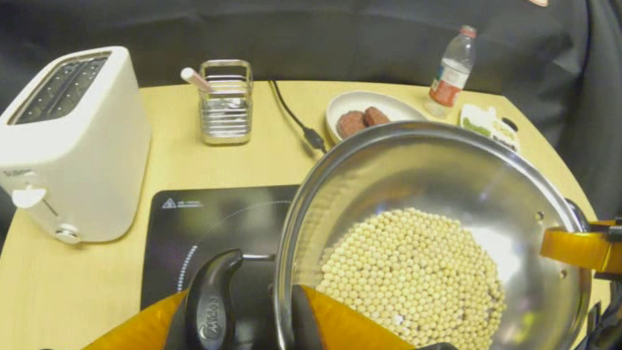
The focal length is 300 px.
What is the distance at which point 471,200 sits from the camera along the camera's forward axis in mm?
250

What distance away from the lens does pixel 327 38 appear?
45.4 centimetres

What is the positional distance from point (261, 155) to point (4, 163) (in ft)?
0.97

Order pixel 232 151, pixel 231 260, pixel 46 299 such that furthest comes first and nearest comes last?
pixel 232 151, pixel 46 299, pixel 231 260

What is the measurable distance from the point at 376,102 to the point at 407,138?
0.884ft

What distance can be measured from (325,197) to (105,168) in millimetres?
185

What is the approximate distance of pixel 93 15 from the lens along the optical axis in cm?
28.2

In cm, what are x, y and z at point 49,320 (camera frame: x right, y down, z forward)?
(-24.5, 17.7, 16.7)

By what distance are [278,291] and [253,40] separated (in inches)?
17.19

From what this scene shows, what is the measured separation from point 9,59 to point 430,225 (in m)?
0.67

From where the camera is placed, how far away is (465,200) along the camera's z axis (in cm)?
25.1

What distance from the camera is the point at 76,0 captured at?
247 mm

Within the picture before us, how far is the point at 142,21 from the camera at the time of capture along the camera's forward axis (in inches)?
12.91

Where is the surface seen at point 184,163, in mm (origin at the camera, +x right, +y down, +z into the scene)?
(-158, -16, 342)

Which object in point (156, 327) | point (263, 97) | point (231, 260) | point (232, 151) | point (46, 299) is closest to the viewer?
point (156, 327)

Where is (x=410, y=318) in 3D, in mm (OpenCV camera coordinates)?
(81, 118, 184)

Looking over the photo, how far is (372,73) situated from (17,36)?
66.2 centimetres

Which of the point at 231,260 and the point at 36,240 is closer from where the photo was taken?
the point at 231,260

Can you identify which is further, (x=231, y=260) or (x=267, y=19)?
(x=267, y=19)

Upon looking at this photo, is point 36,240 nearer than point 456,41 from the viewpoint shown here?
Yes

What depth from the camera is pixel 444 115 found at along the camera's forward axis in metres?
0.51

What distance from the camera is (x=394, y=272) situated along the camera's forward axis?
207mm

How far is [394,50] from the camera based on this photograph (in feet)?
1.65
